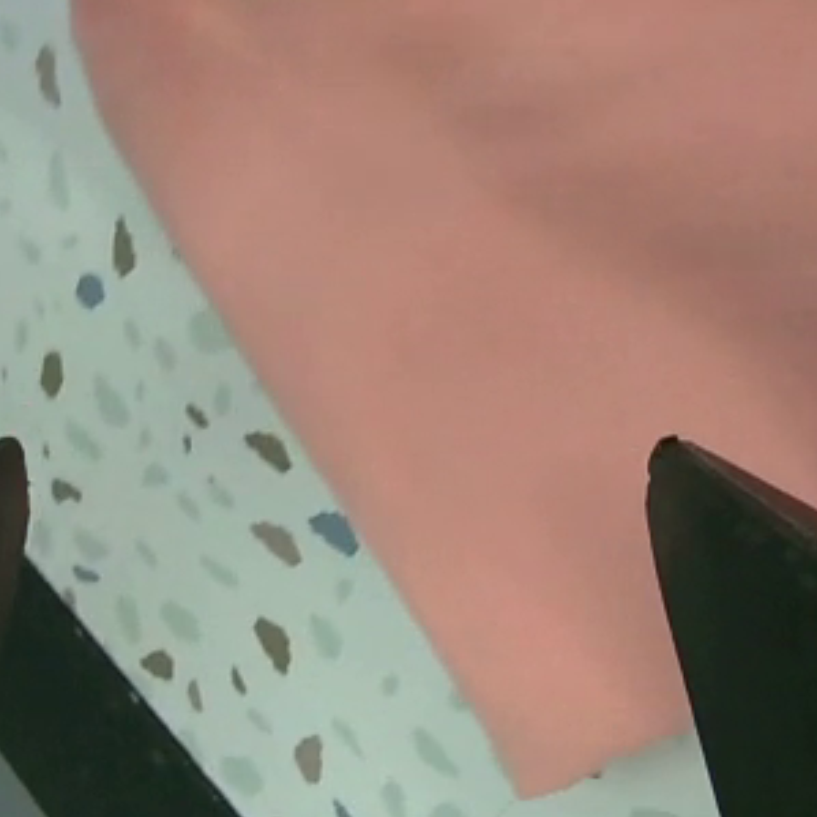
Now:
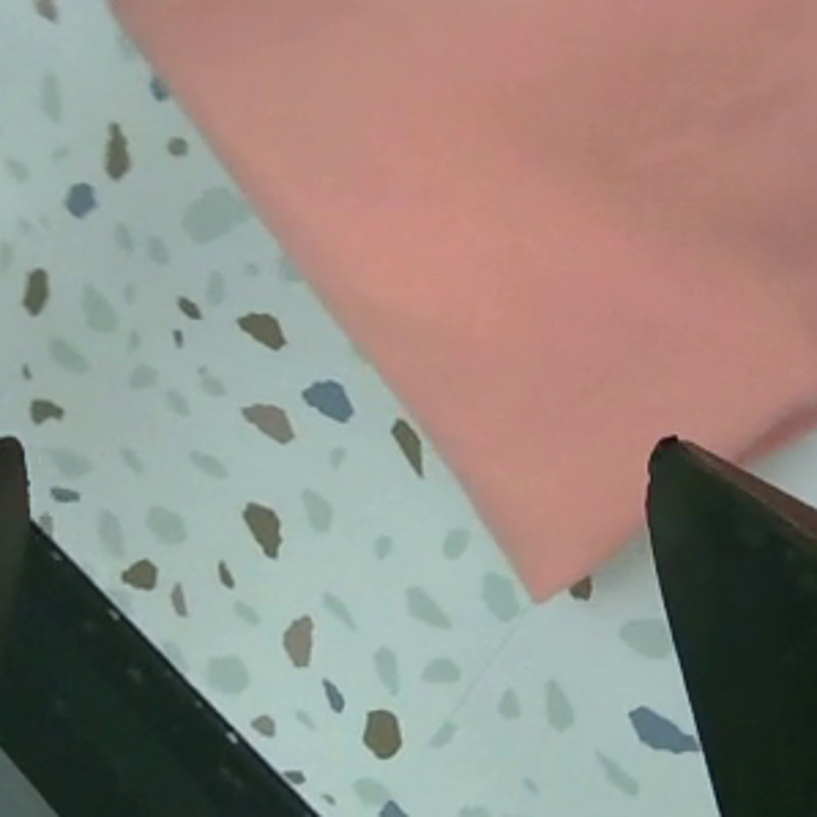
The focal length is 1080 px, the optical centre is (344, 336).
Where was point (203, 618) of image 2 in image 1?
[218, 717]
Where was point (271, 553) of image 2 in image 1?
[281, 668]
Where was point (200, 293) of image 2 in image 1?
[208, 403]
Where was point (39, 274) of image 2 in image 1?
[54, 357]
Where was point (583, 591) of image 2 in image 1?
[593, 775]
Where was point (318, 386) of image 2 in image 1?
[323, 516]
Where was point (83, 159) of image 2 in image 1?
[91, 250]
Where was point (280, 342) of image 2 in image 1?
[285, 465]
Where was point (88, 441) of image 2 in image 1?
[106, 527]
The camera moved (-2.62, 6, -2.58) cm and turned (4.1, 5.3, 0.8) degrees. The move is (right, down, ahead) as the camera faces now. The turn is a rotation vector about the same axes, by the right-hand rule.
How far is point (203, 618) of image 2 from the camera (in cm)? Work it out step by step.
Same point in image 1: (218, 717)
Lens distortion: small
With the camera's turn undone = (218, 717) rotated by (-4.1, -5.3, -0.8) degrees = (116, 816)
Disparity in y = 816 − 618 = 198 px
Pixels from centre = 816 − 336 = 480 px
Depth = (focal length × move down − pixels from centre × move ahead) / disparity = (1080 × 6 − 480 × (-2.58)) / 198 = (6480 − (-1238.4)) / 198 = 7718.4 / 198 = 39.0 cm
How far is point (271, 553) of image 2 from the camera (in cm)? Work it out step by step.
Same point in image 1: (281, 668)
Lens distortion: small
With the camera's turn undone = (281, 668) rotated by (-4.1, -5.3, -0.8) degrees = (182, 760)
Disparity in y = 760 − 553 = 207 px
Pixels from centre = 760 − 336 = 424 px
Depth = (focal length × move down − pixels from centre × move ahead) / disparity = (1080 × 6 − 424 × (-2.58)) / 207 = (6480 − (-1093.92)) / 207 = 7573.92 / 207 = 36.6 cm
